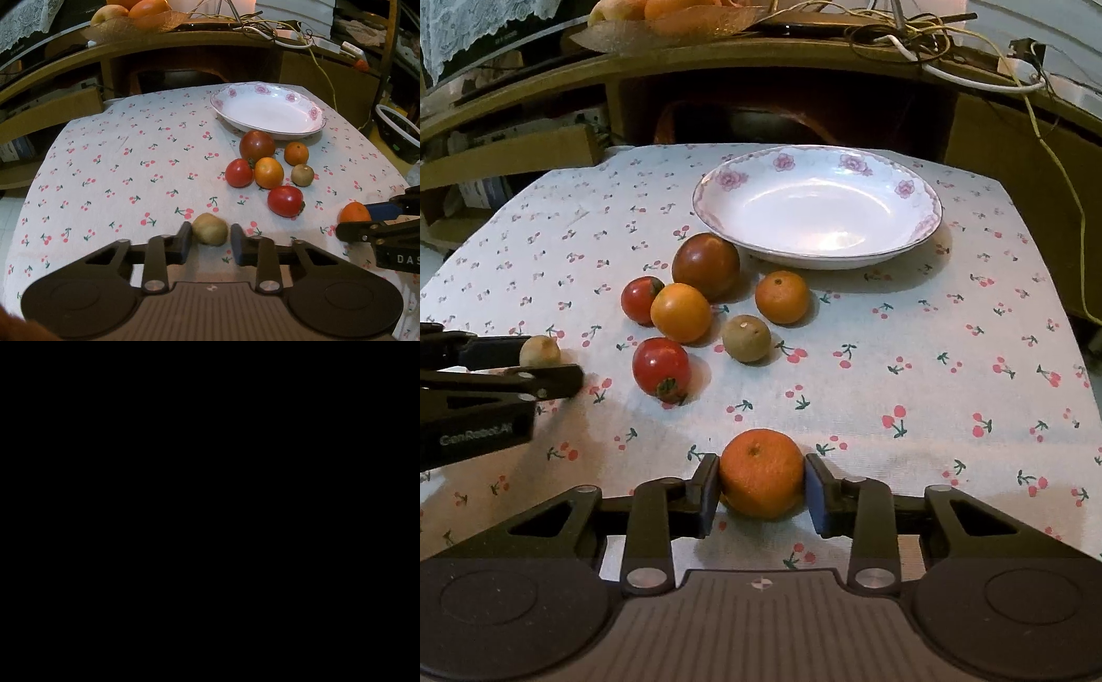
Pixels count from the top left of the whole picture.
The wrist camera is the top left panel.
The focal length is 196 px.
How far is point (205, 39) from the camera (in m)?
0.319
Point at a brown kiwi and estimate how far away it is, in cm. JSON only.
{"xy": [303, 175], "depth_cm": 19.6}
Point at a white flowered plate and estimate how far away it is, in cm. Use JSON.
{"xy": [267, 115], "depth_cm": 30.3}
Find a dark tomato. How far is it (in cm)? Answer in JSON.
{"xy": [257, 146], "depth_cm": 20.8}
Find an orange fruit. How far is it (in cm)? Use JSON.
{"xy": [268, 173], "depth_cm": 18.9}
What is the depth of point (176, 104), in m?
0.342
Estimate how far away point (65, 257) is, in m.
0.138
